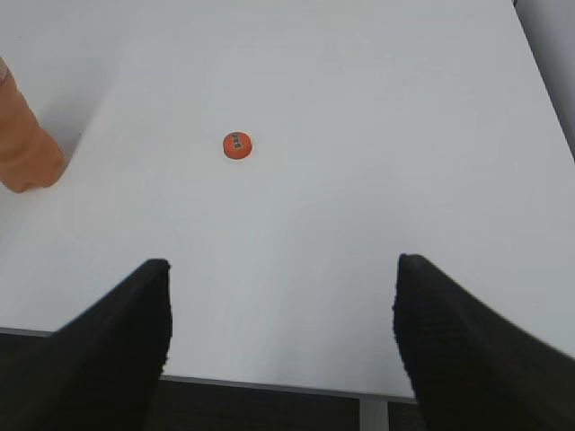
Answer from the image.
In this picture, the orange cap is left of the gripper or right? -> left
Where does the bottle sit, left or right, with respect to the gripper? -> left
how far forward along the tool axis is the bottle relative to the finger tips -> approx. 29.5 cm
